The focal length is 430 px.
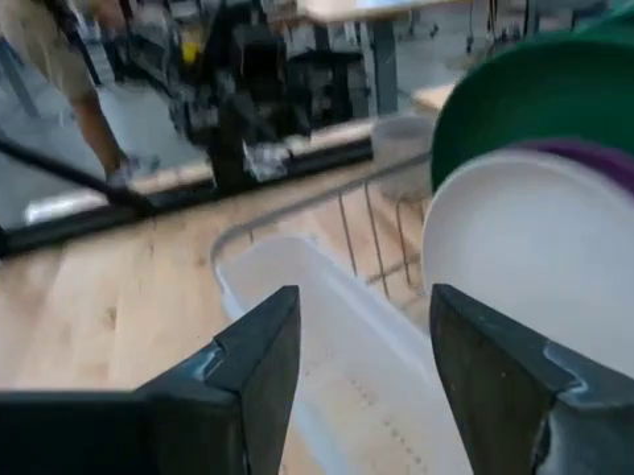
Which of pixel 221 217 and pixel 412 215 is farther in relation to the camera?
pixel 221 217

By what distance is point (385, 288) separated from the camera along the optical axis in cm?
45.6

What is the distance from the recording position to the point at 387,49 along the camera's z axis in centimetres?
239.4

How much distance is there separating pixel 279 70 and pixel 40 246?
48.8 cm

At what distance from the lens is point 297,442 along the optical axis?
329 millimetres

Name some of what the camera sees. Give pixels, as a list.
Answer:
- white bin (326, 345)

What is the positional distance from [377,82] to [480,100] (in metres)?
2.354

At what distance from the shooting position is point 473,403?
83mm

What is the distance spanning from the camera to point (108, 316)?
51.3 cm

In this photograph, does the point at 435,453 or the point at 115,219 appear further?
the point at 115,219

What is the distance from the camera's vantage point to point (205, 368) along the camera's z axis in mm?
66

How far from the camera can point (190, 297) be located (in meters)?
0.513

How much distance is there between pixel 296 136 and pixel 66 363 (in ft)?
1.130

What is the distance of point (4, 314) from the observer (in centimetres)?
56.3

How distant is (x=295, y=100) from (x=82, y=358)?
0.361 metres

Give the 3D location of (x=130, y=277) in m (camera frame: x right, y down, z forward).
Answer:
(-0.247, 0.053, 0.575)

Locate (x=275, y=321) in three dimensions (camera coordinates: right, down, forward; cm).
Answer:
(-0.8, 1.6, 8.2)

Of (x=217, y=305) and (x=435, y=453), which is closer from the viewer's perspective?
(x=435, y=453)
